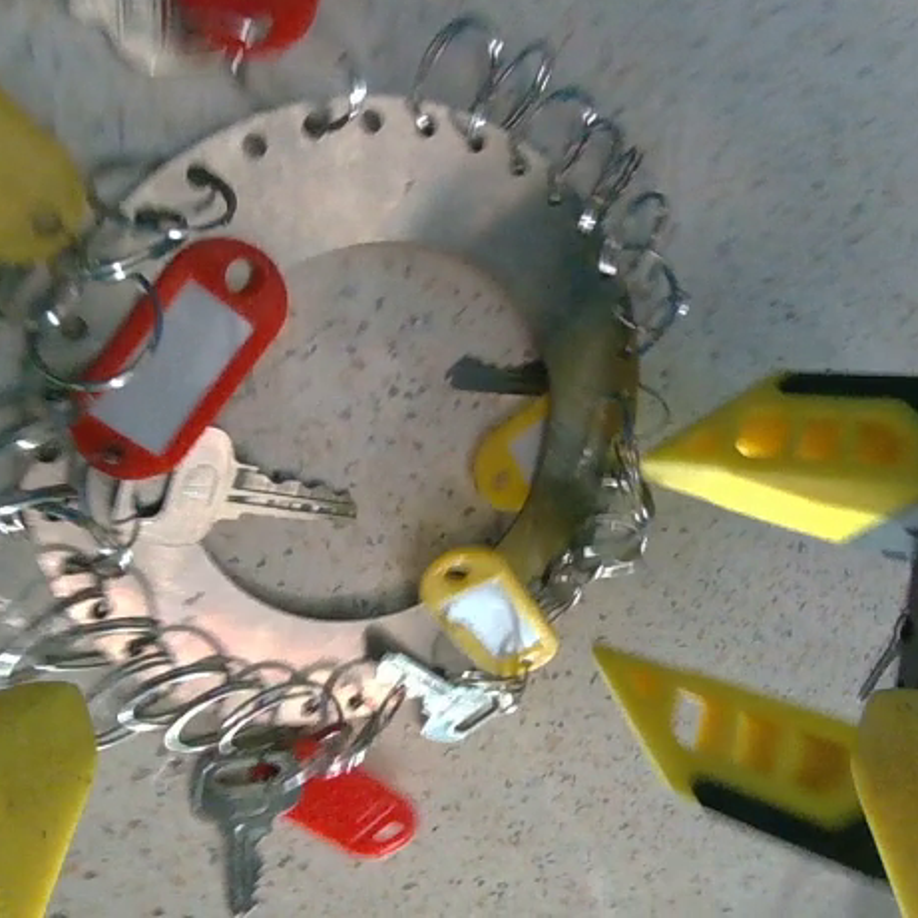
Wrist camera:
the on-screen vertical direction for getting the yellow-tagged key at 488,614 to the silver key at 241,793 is down
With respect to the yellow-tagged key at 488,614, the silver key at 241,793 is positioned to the left in the frame.
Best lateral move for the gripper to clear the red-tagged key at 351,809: right.
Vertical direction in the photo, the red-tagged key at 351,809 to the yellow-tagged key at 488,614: up.
